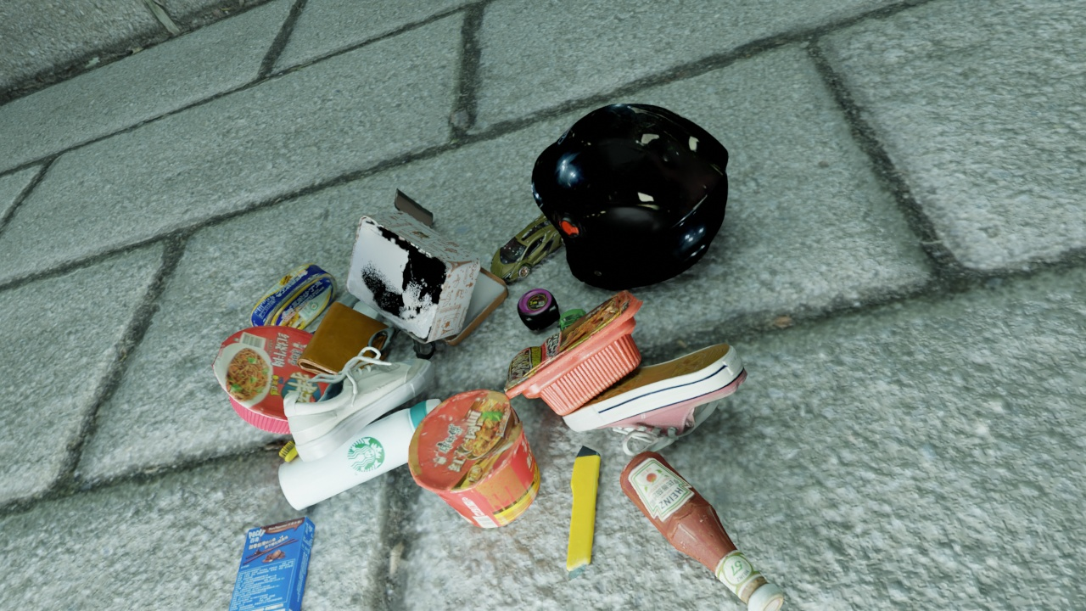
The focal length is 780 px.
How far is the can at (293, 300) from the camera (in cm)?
128.9
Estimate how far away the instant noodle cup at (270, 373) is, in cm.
109.9
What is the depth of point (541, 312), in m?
1.08
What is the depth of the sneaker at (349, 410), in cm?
101.1
